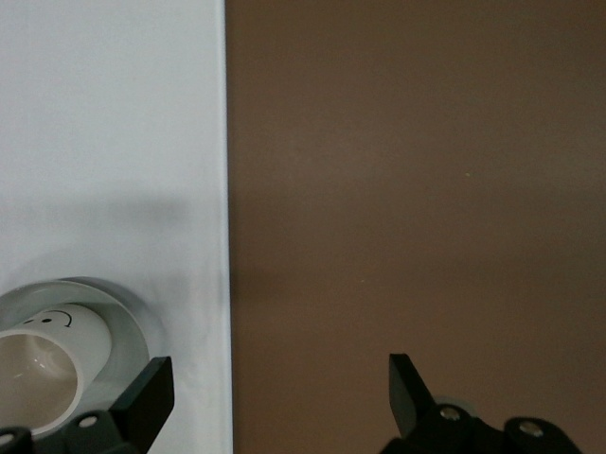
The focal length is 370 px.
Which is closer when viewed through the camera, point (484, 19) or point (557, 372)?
point (484, 19)

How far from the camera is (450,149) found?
431 mm

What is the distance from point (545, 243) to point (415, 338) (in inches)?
8.15

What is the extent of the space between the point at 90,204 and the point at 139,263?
7.9cm

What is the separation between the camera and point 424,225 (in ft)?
1.437

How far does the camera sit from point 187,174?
39.0 cm

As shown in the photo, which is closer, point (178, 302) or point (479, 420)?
point (479, 420)

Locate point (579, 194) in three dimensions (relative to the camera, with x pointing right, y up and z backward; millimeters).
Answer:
(348, 43, -461)

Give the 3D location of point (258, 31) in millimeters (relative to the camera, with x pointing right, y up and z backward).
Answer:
(-49, 208, -384)

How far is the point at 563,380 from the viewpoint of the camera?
493 millimetres

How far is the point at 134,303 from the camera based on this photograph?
15.79 inches

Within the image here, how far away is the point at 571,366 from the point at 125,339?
0.570 m

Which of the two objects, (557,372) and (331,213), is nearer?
(331,213)

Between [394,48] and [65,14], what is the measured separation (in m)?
0.338

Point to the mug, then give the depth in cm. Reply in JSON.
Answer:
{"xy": [47, 359], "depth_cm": 39.6}

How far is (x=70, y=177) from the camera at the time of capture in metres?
0.375

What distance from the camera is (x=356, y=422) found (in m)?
0.458

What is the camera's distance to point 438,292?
0.451 meters
